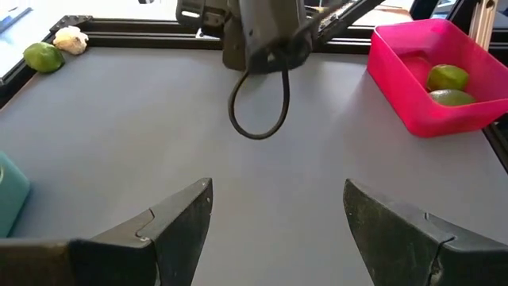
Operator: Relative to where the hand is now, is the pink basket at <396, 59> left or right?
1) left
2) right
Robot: 2) right
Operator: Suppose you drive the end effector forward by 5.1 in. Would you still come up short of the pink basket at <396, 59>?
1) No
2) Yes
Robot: 2) Yes
